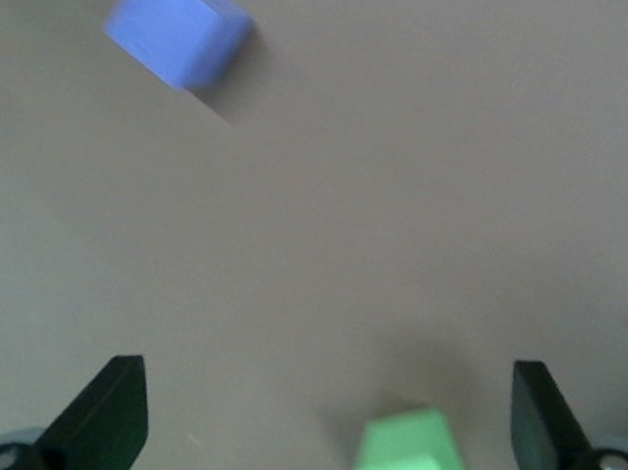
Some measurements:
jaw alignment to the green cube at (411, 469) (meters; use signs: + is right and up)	(+0.038, -0.199)
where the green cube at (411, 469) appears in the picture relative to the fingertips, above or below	below
